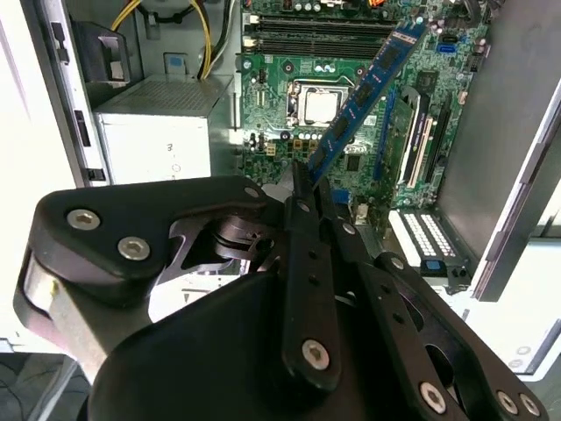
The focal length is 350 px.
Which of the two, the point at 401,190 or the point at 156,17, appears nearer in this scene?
the point at 156,17

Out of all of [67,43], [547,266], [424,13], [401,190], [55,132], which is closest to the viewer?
[67,43]

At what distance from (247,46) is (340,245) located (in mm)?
291

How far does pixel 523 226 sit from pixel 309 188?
0.725ft

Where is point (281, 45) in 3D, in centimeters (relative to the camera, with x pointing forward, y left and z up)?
(34.5, -0.2, 16.2)

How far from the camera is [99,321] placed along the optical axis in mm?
70

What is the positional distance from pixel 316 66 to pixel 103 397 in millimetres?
357

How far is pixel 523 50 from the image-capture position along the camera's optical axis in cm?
28.5

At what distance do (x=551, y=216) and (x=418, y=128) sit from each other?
291 millimetres

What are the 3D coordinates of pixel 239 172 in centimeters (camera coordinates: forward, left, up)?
(42.7, 4.9, 4.3)

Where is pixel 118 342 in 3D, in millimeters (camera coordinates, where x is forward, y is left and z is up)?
(67, 31, -26)

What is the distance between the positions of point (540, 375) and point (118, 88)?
30.01 inches

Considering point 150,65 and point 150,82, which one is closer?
point 150,82

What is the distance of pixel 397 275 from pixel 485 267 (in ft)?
0.78

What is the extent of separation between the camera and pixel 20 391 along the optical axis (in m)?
1.76

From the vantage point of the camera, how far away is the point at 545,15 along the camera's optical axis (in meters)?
0.27

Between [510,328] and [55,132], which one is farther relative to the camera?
[510,328]

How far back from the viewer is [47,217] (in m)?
0.07

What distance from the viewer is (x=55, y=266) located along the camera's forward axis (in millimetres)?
73

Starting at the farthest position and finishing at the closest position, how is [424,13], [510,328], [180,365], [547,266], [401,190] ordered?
[510,328] > [547,266] > [401,190] > [424,13] > [180,365]

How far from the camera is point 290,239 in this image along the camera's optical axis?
101 mm

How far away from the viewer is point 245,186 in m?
0.12

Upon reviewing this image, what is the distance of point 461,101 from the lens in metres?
0.37
